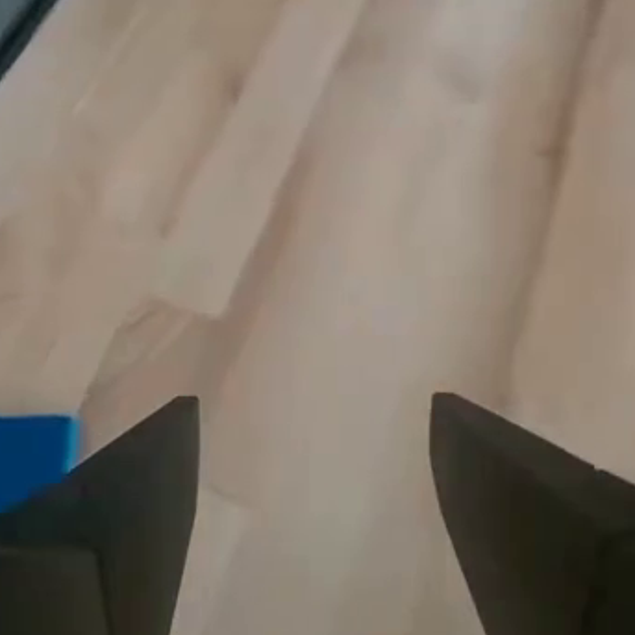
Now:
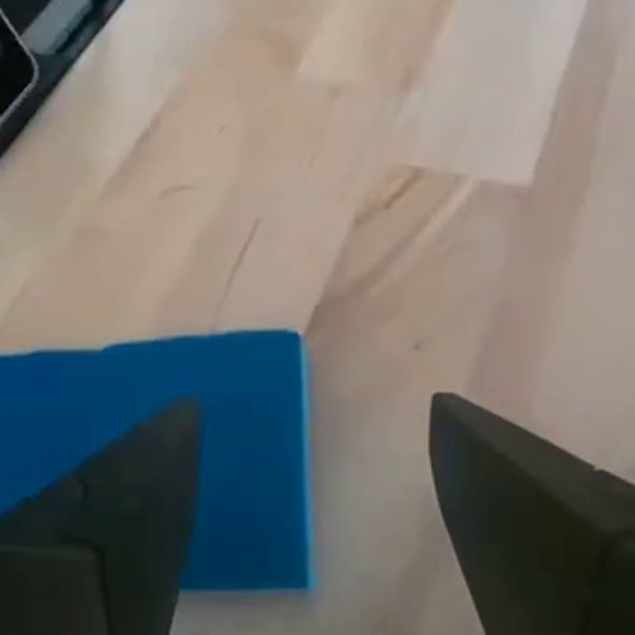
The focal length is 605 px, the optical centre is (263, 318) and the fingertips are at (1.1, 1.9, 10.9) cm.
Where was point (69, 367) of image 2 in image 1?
out of view
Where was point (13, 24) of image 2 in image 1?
out of view
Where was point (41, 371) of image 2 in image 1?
out of view
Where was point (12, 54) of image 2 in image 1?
out of view
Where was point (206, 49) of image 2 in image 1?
[36, 175]
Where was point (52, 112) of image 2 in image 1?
out of view
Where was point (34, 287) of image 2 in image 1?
out of view
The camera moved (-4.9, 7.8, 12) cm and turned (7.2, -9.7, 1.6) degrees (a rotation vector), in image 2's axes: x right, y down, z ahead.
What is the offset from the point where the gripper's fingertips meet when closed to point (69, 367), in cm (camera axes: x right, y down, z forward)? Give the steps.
In image 1: out of view, so can't triangulate
Depth by eye: about 17.1 cm
Right of the camera = (x - centre x) * depth / focal length = (69 - 263) * 17.1 / 605 = -5.5 cm
Down from the camera = (y - centre y) * depth / focal length = (367 - 318) * 17.1 / 605 = 1.4 cm
Offset = (right, down, depth) - fingertips = (-5.5, 1.4, 17.1) - (1.1, 1.9, 10.9) = (-6.6, -0.5, 6.2) cm
Between the fingers? no
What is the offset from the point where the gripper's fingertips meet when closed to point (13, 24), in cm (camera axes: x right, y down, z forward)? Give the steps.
In image 1: out of view, so can't triangulate
Depth by eye: about 24.0 cm
Right of the camera: about -10.0 cm
Down from the camera: about -11.8 cm
Offset = (right, down, depth) - fingertips = (-10.0, -11.8, 24.0) - (1.1, 1.9, 10.9) = (-11.1, -13.7, 13.1) cm
Between the fingers? no
